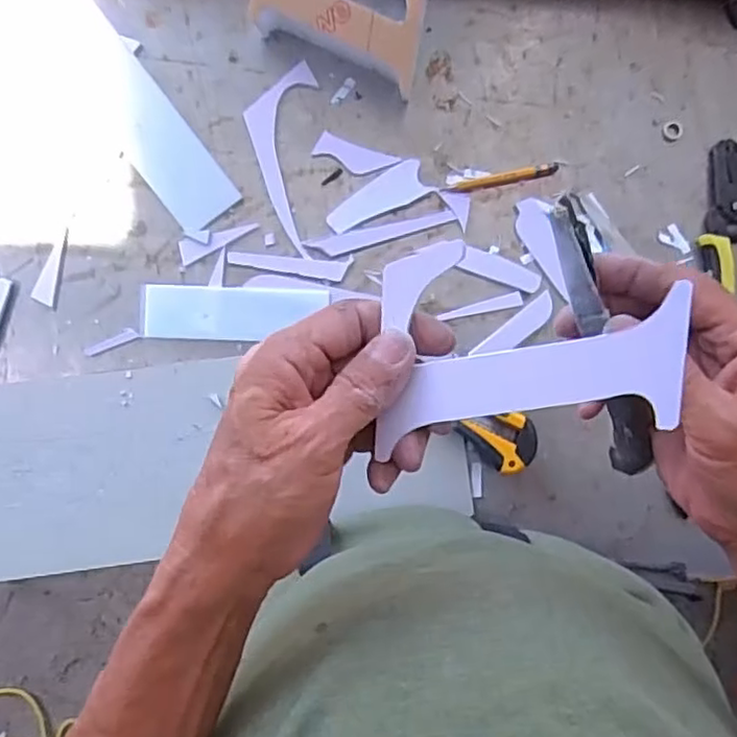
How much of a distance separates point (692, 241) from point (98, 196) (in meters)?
0.45

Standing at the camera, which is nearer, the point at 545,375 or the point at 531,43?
the point at 545,375

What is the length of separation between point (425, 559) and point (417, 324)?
0.13m

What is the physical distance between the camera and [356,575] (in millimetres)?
344

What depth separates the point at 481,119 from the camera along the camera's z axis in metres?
0.52

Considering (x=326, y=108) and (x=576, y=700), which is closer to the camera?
(x=576, y=700)

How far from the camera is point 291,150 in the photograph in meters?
0.51

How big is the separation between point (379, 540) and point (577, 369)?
0.19 m

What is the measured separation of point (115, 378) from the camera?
0.49 m

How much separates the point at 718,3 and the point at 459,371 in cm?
44.8

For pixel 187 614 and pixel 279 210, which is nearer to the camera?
pixel 187 614

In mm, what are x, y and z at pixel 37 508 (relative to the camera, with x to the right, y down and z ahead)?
(-236, 100, 486)

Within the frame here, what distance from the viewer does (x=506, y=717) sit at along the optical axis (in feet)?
0.84

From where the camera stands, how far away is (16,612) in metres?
1.18

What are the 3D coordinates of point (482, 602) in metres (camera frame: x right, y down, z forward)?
(0.051, 0.105, 0.305)

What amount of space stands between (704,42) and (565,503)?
377 millimetres

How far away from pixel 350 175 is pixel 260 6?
0.13 meters

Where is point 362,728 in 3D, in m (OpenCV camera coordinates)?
(-0.002, 0.136, 0.258)

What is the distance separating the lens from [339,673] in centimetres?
27.9

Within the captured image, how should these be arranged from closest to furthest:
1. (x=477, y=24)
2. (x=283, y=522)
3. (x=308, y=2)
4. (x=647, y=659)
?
(x=283, y=522)
(x=647, y=659)
(x=308, y=2)
(x=477, y=24)

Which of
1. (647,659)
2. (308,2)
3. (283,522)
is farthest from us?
(308,2)

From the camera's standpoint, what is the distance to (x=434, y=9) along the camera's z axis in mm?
524

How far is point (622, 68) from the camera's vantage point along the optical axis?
0.53 m
